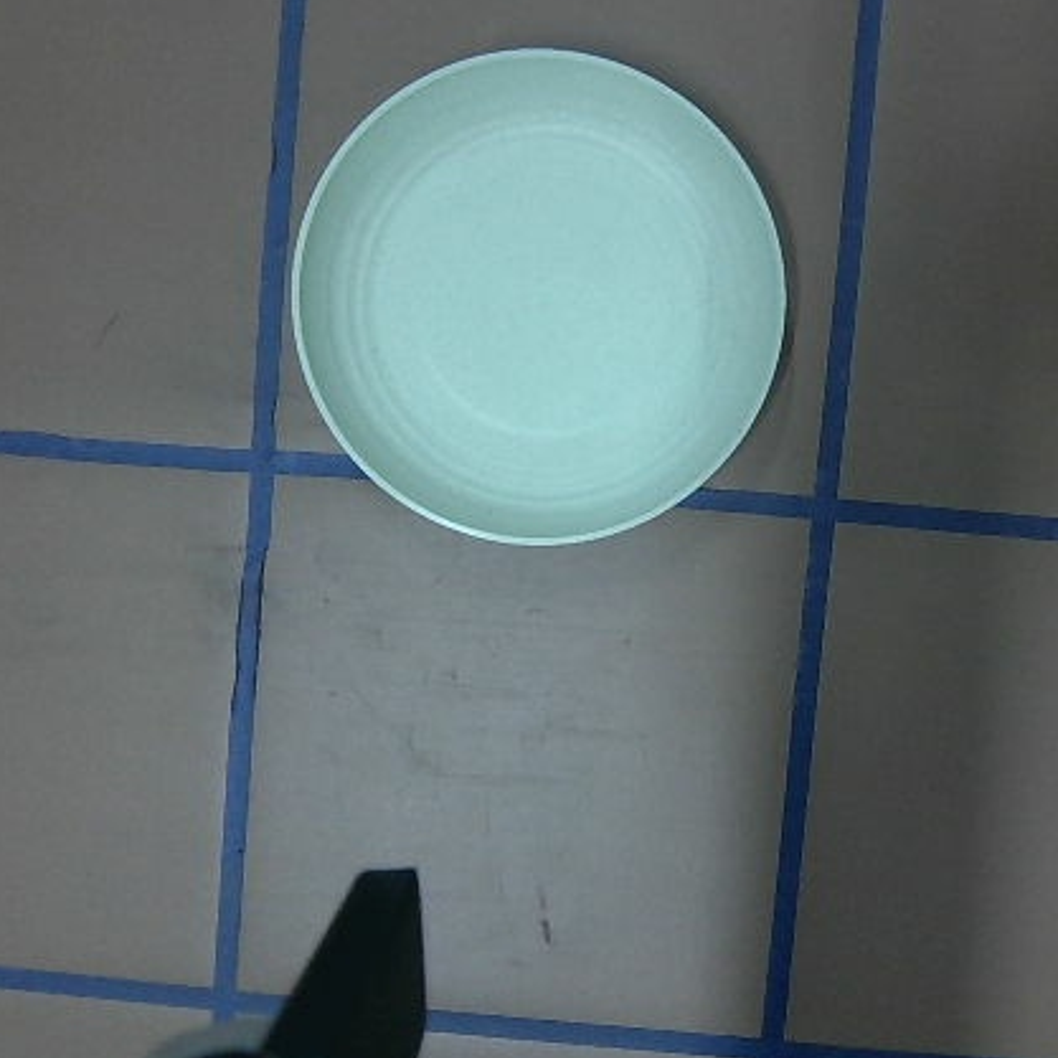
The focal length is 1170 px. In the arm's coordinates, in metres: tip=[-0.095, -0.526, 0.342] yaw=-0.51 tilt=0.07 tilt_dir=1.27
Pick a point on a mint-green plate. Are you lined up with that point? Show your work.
Mint-green plate: at (541, 295)
Where the gripper would land: (723, 572)
Gap right in the picture ~ -0.076 m
Gap up in the picture ~ 0.119 m
Picture right, in the arm's axes = (cos(yaw), sin(yaw)) = (cos(-0.51), sin(-0.51)) = (0.873, -0.488)
Picture up, in the arm's axes = (-sin(yaw), cos(yaw)) = (0.488, 0.873)
Move = gap right * picture right + gap up * picture up = -0.076 * (0.873, -0.488) + 0.119 * (0.488, 0.873) = (-0.008, 0.141) m
Goal = tip + move = (-0.095, -0.526) + (-0.008, 0.141) = (-0.103, -0.385) m
Distance to move = sqrt((-0.008)**2 + 0.141**2) = 0.141 m
Lined up (within 0.02 m)? 0.141 >= 0.02, so no
